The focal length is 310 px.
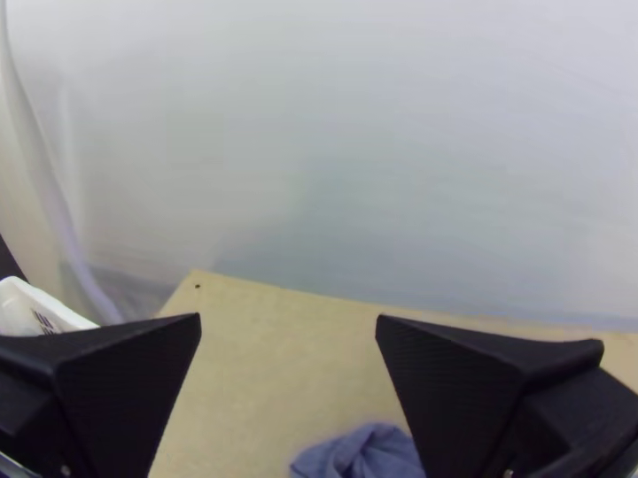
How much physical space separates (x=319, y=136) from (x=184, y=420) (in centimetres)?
31.0

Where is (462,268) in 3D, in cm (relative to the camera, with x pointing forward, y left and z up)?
(36.7, -18.7, -3.7)

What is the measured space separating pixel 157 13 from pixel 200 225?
302mm

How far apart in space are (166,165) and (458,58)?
376mm

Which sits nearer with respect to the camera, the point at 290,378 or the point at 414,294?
the point at 290,378

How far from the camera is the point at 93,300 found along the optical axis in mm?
635

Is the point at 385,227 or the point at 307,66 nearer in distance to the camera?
the point at 307,66

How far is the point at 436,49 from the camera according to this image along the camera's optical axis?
0.774 feet

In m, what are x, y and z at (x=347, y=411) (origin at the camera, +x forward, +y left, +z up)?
(0.227, -0.027, -0.144)

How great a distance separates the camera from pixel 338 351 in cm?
27.7

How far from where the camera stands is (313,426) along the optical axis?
216mm

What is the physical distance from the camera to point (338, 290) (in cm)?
43.2

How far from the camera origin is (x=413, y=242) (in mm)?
365

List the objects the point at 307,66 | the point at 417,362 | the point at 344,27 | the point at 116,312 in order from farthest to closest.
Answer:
the point at 116,312, the point at 307,66, the point at 344,27, the point at 417,362

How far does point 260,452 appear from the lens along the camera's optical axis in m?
0.19

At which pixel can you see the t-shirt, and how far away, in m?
(366, 454), 0.169 m

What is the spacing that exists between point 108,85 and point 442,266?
0.51 meters

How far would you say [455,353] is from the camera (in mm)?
65
